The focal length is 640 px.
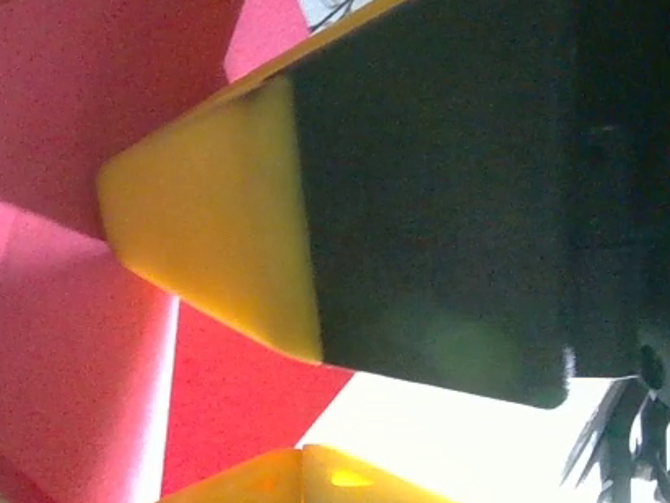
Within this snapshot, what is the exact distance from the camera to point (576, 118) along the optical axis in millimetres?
76

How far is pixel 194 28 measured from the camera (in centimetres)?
10.5

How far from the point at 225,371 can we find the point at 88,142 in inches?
1.95

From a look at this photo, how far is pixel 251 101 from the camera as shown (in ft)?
0.227

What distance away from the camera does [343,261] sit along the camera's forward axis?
7.5 centimetres

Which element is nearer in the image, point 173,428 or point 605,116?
point 605,116

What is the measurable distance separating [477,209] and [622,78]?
26mm

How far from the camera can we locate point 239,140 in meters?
0.072

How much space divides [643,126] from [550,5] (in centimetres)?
2.3

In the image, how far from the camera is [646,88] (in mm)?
80

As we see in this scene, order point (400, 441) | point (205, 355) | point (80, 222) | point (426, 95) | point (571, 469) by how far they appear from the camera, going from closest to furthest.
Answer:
point (426, 95) → point (80, 222) → point (205, 355) → point (400, 441) → point (571, 469)

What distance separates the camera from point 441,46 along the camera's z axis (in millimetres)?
69

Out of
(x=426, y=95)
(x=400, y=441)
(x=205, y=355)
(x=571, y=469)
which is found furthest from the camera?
(x=571, y=469)

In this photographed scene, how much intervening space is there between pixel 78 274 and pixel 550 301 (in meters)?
0.066

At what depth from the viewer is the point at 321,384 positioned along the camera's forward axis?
0.141 m

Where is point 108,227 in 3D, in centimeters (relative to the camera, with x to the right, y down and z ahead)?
(-3.4, -0.4, 9.3)

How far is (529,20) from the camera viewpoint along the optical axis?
0.226 ft

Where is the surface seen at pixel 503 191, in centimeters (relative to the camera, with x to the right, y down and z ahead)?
(1.9, -0.7, 7.4)

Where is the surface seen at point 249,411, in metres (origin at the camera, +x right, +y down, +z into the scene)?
(-0.017, 0.031, 0.124)

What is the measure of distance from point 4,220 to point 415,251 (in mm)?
56

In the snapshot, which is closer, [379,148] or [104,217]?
[379,148]

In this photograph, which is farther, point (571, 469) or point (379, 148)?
point (571, 469)

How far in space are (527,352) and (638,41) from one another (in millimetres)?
40
